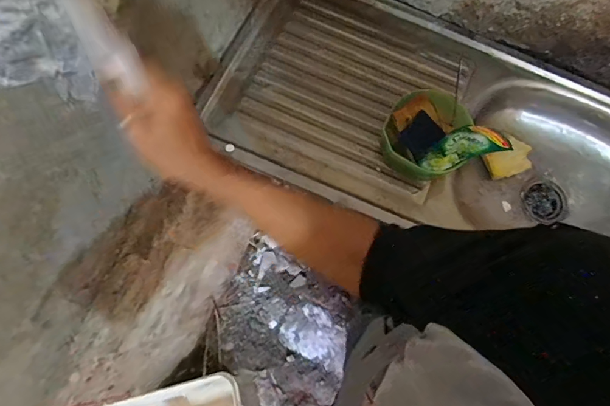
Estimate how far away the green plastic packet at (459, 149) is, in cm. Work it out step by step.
Edge pixels: (419, 165), (503, 135)
Physical size ≈ 14.2 cm
Size in the image = √((503 - 419)² + (165 - 135)²) = 89 px
Focal length ≈ 400 px
Distance from the camera = focal length · physical size / size in the image = 400 · 14.2 / 89 = 63.8 cm
